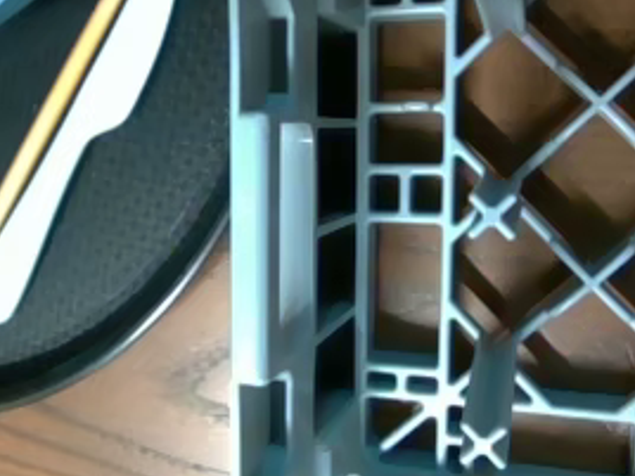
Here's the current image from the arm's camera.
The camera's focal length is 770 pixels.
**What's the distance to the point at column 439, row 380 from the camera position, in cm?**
26.1

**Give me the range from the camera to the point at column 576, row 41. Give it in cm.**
25.0

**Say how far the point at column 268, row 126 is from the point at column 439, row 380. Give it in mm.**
121

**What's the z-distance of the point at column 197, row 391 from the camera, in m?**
0.305

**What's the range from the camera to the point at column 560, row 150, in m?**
0.256

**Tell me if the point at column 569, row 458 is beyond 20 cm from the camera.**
yes

